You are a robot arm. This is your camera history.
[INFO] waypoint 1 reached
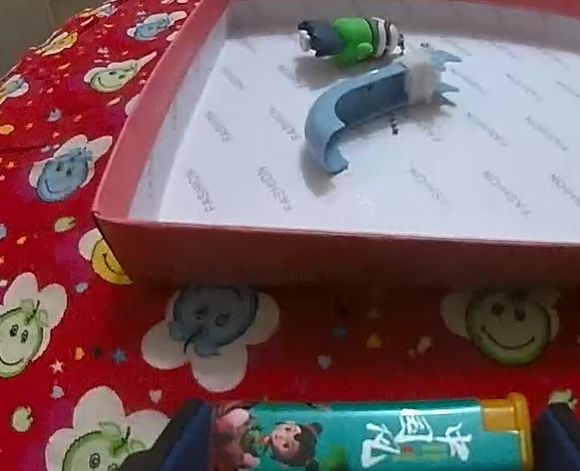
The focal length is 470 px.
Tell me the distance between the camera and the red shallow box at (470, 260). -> About 11.1 centimetres
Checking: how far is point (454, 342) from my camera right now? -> About 12.1 centimetres
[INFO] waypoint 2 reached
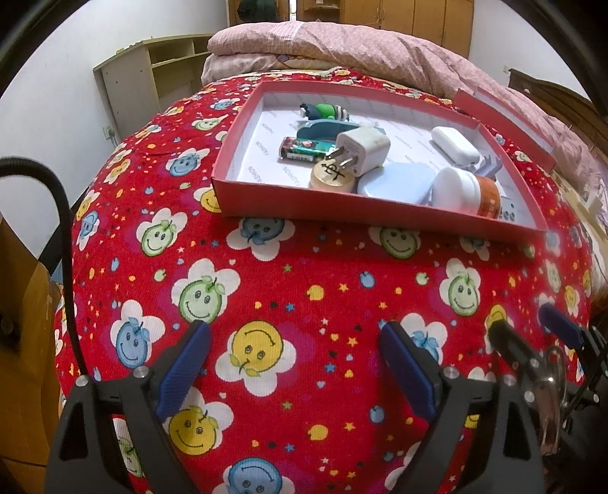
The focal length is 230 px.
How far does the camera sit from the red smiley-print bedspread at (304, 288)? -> About 12.5 centimetres
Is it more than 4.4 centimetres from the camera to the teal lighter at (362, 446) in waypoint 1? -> Yes
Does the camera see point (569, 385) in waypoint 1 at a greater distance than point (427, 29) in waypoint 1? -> No
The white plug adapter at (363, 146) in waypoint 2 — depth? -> About 12.4 centimetres
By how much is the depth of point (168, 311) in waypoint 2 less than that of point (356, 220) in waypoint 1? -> 3.2 centimetres
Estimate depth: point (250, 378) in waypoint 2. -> About 10.3 centimetres
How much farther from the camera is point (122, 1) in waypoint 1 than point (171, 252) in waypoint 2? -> 24.7 centimetres
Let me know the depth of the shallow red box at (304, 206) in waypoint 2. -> About 12.9 centimetres
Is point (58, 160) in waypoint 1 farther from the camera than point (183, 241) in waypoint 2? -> Yes
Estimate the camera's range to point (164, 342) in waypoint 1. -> About 13.2 centimetres
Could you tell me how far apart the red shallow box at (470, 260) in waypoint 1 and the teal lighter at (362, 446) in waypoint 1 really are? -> About 5.3 centimetres
